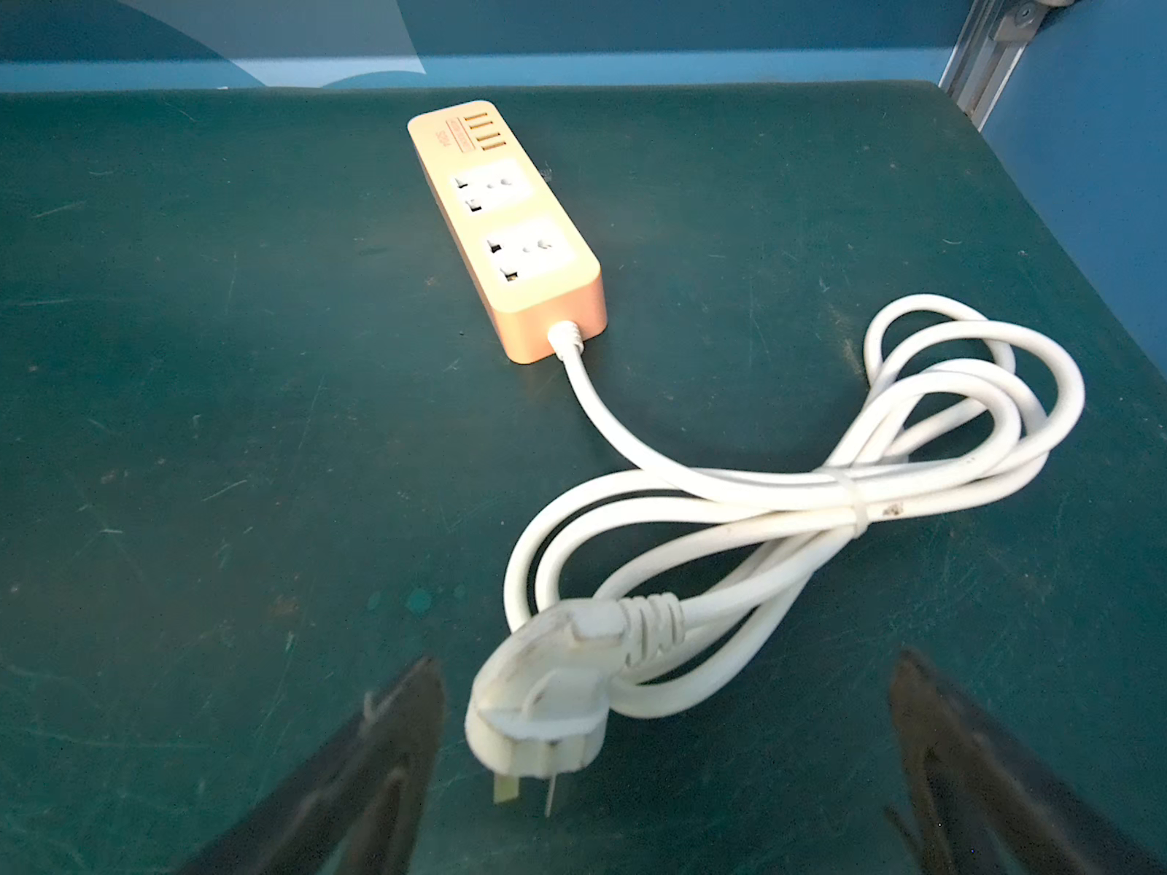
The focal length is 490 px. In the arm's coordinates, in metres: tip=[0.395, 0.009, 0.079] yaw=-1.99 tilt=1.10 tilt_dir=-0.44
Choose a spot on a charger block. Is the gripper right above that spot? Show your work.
Charger block: at (532, 262)
Where the gripper would land: (649, 733)
Offset right in the picture ≈ -0.054 m
Offset up in the picture ≈ 0.164 m
Picture right, in the arm's axes = (cos(yaw), sin(yaw)) = (cos(-1.99), sin(-1.99)) = (-0.407, -0.913)
Picture up, in the arm's axes = (-sin(yaw), cos(yaw)) = (0.913, -0.407)
Move = offset right · picture right + offset up · picture up = -0.054 · (-0.407, -0.913) + 0.164 · (0.913, -0.407) = (0.172, -0.017) m
Target = tip + move = (0.395, 0.009) + (0.172, -0.017) = (0.567, -0.008) m
Distance to move = √(0.172² + (-0.017)²) = 0.173 m
Lined up (within 0.02 m)? 0.173 ≥ 0.02, so no
